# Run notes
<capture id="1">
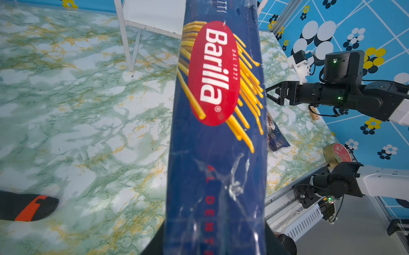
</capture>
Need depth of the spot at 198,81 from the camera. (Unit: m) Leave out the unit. 0.075
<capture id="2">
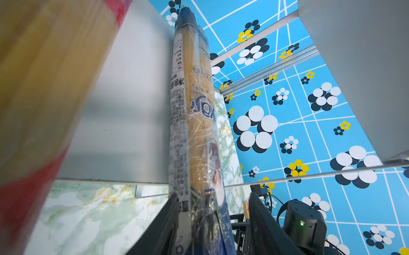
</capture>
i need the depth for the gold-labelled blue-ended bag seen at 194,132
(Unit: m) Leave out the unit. 0.121
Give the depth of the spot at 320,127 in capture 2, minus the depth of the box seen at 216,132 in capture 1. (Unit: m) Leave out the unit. 0.526
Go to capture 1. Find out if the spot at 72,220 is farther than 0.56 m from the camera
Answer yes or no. no
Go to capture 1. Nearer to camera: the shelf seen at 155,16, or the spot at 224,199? spot at 224,199
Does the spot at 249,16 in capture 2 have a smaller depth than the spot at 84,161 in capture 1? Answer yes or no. no
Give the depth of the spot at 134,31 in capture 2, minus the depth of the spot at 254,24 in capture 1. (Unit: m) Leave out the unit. 0.040
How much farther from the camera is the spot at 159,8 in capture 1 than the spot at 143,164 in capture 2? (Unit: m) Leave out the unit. 0.250
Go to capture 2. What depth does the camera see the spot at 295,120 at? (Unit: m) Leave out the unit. 0.639
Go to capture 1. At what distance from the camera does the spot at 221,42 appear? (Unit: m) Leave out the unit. 0.087
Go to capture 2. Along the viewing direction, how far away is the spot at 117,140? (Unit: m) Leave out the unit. 0.099
